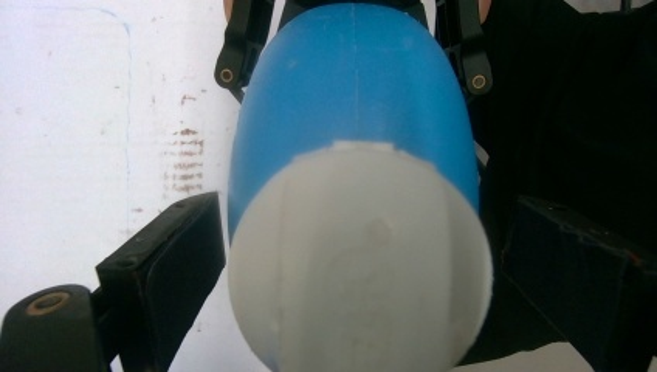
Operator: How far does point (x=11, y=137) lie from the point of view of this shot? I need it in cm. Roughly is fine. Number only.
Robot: 34
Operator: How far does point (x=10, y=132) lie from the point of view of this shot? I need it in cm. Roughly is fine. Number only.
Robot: 34
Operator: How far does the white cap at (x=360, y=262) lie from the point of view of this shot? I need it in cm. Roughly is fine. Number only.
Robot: 4
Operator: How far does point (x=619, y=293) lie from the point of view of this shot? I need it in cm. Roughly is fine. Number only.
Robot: 7
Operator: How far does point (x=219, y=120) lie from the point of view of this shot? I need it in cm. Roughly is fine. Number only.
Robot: 34
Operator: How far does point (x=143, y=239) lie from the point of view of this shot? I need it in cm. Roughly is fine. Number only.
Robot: 8
